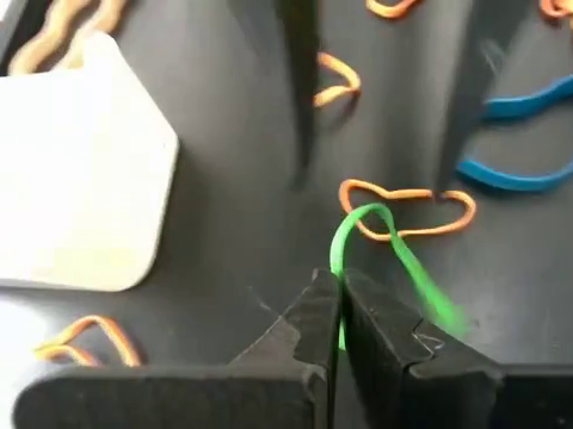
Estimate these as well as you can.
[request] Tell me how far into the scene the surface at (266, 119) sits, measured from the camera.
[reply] roughly 10.6 in
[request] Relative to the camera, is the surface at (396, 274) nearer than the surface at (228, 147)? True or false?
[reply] true
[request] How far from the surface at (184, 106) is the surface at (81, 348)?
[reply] roughly 7.0 in
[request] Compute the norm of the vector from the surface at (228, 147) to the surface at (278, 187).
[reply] roughly 2.0 in
